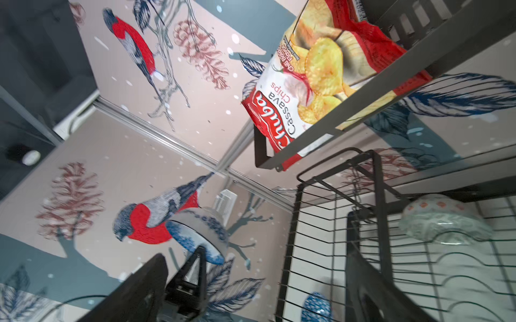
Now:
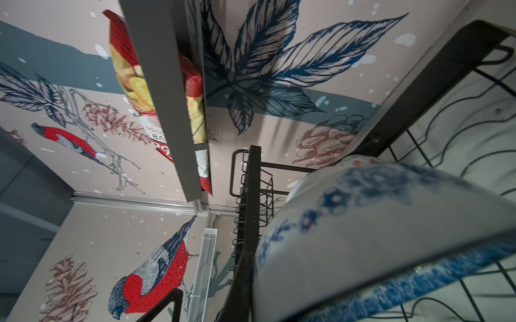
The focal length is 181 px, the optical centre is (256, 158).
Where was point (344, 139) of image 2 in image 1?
[405, 169]
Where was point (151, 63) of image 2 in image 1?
[418, 53]
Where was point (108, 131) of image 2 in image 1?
[187, 58]
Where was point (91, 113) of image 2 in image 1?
[184, 32]
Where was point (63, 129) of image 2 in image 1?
[138, 31]
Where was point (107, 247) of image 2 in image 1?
[122, 168]
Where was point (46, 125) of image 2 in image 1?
[121, 19]
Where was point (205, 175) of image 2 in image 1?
[302, 154]
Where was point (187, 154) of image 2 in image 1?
[319, 133]
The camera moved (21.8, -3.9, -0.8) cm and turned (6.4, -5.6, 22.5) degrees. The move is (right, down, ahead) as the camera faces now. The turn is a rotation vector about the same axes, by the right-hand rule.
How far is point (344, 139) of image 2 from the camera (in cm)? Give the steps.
Match in image 1: (405, 169)
Lens distortion: small
Without the rotation = (405, 169) rotated by (-6.4, 5.6, -22.5) degrees = (432, 124)
Disparity in x = 432 - 344 = 88 px
Pixels from centre = 432 - 256 = 176 px
Depth = (focal length * move right - pixels from centre * move ahead) / disparity = (181 * 21.8 - 176 * (-0.8)) / 88 = (3945.8 - (-140.8)) / 88 = 4086.6 / 88 = 46.4 cm
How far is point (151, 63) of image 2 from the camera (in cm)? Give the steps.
Match in image 1: (418, 53)
Lens distortion: small, but non-square pixels can throw off triangulation
Depth by eye: about 17.0 cm
